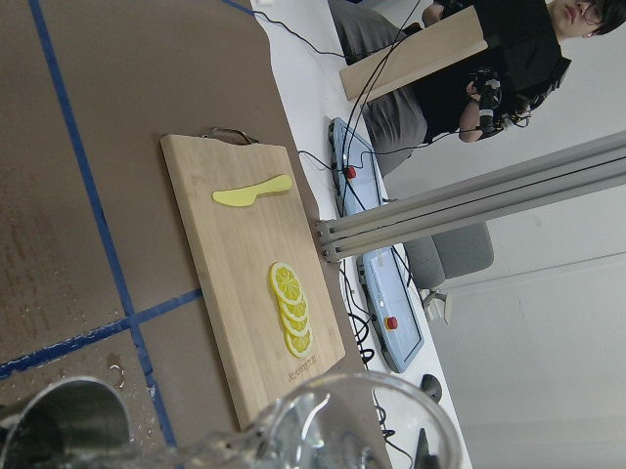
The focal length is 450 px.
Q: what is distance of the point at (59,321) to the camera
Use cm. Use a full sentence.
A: The distance from the camera to the point at (59,321) is 34.9 cm.
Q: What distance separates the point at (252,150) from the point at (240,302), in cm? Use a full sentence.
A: Taking depth into account, the point at (252,150) and the point at (240,302) are 21.3 cm apart.
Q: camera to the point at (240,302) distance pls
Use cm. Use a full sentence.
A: Measured from the camera, the point at (240,302) is 50.8 cm away.
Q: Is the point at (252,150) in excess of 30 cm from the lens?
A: Yes.
